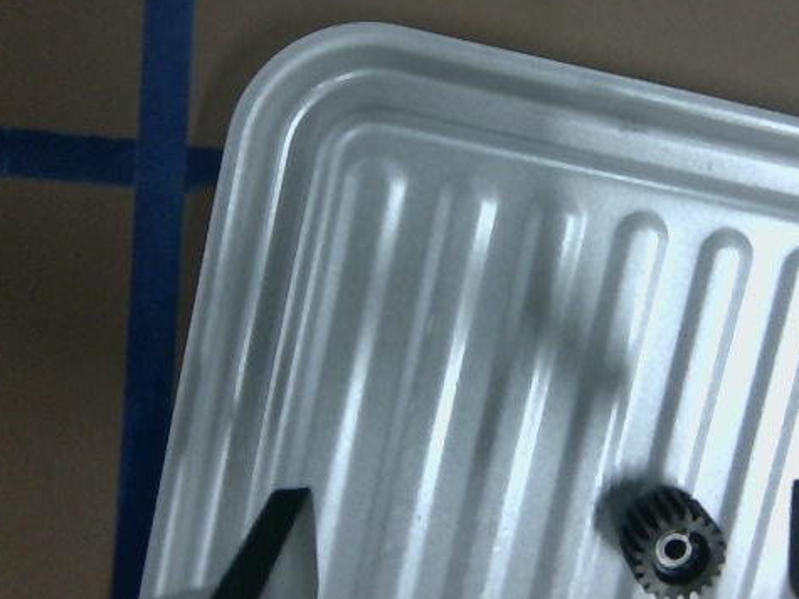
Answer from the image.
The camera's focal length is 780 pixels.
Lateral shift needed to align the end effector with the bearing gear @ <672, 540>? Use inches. The side-to-side move that centers the gripper on the bearing gear @ <672, 540> is 1.2 inches right.
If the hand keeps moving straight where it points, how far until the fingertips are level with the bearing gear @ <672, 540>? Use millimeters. Looking down the gripper's axis, the fingertips are behind the bearing gear @ <672, 540> by 15 millimeters.
